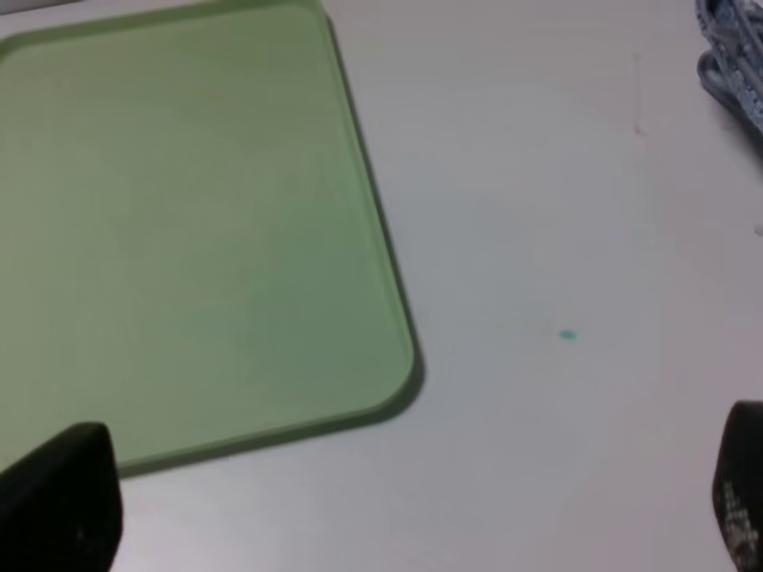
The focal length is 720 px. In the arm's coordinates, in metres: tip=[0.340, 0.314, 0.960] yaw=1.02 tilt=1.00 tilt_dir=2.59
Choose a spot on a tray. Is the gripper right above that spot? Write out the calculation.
Tray: pixel (180, 215)
Going straight down, the gripper lands: below the picture
Error right in the picture ~ -0.137 m
Error up in the picture ~ 0.263 m
Picture right, in the arm's axes = (cos(yaw), sin(yaw)) = (cos(1.02), sin(1.02)) = (0.523, 0.852)
Picture up, in the arm's axes = (-sin(yaw), cos(yaw)) = (-0.852, 0.523)
Move = error right * picture right + error up * picture up = -0.137 * (0.523, 0.852) + 0.263 * (-0.852, 0.523) = (-0.296, 0.021) m
New position = tip + move = (0.340, 0.314) + (-0.296, 0.021) = (0.044, 0.335) m
Length of the move = sqrt((-0.296)**2 + 0.021**2) = 0.297 m
Lined up (within 0.02 m)? 0.297 >= 0.02, so no
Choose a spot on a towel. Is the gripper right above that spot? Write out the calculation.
Towel: pixel (733, 54)
Going straight down, the gripper lands: below the picture
Error right in the picture ~ 0.205 m
Error up in the picture ~ 0.312 m
Picture right, in the arm's axes = (cos(yaw), sin(yaw)) = (cos(1.02), sin(1.02)) = (0.523, 0.852)
Picture up, in the arm's axes = (-sin(yaw), cos(yaw)) = (-0.852, 0.523)
Move = error right * picture right + error up * picture up = 0.205 * (0.523, 0.852) + 0.312 * (-0.852, 0.523) = (-0.159, 0.338) m
New position = tip + move = (0.340, 0.314) + (-0.159, 0.338) = (0.181, 0.652) m
Length of the move = sqrt((-0.159)**2 + 0.338**2) = 0.374 m
Lined up (within 0.02 m)? 0.374 >= 0.02, so no
